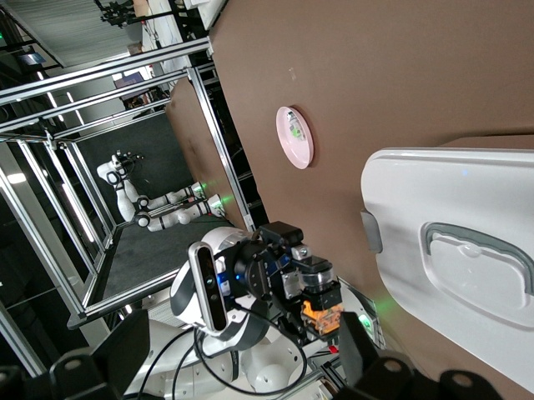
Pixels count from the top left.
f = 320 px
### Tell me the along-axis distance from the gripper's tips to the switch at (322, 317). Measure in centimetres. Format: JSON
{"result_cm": 15.7}

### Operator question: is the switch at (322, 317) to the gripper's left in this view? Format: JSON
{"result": false}

